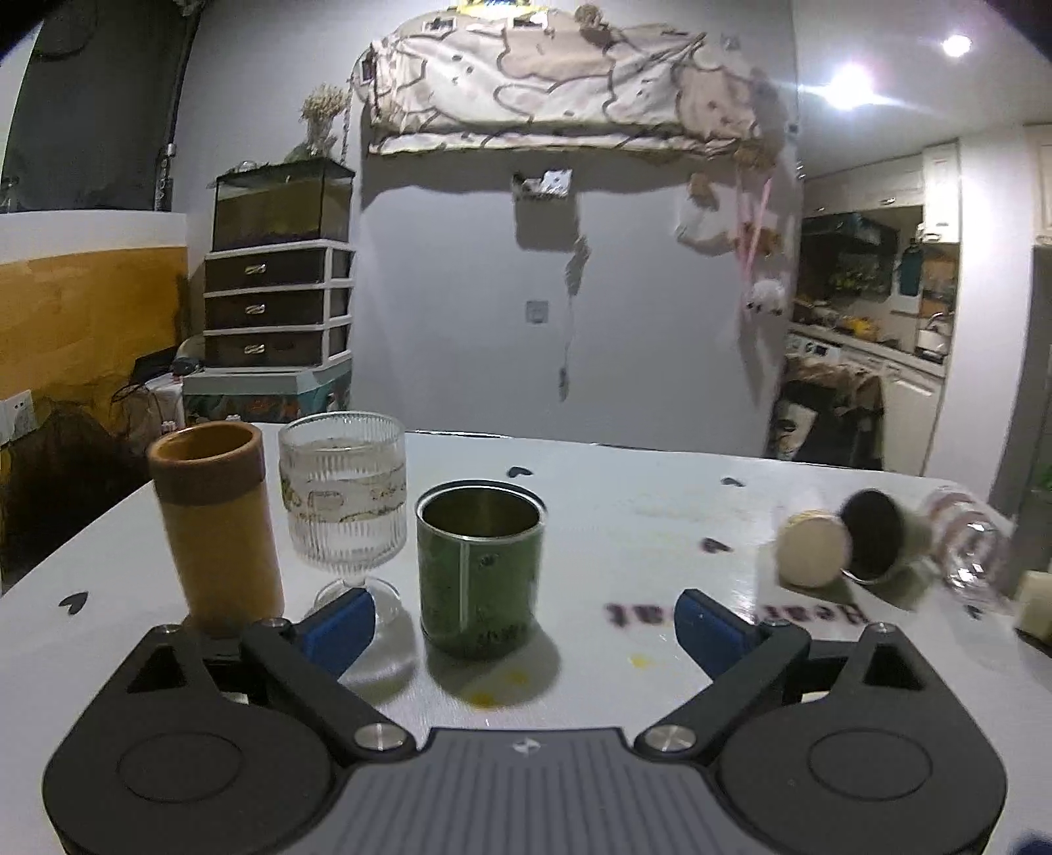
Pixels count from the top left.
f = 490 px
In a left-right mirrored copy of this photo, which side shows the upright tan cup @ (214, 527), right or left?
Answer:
Right
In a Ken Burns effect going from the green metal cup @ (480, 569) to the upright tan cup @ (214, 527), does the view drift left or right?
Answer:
Left
